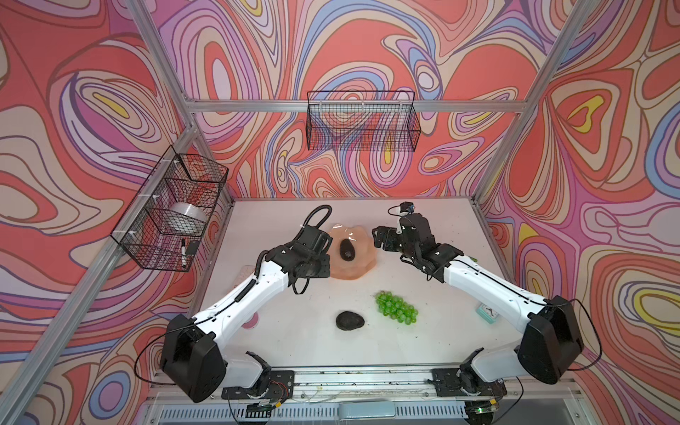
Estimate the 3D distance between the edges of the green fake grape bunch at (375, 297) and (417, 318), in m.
0.149
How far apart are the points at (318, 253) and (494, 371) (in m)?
0.486
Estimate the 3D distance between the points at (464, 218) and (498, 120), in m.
0.418
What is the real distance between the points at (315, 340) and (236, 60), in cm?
93.0
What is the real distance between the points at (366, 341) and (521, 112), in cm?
97.0
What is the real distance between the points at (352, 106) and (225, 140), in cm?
52.1
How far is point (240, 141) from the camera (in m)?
1.039
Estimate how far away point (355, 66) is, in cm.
85.4
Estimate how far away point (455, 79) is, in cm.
88.1
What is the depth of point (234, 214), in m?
1.207
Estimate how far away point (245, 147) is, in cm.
106.5
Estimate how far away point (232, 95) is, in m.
0.908
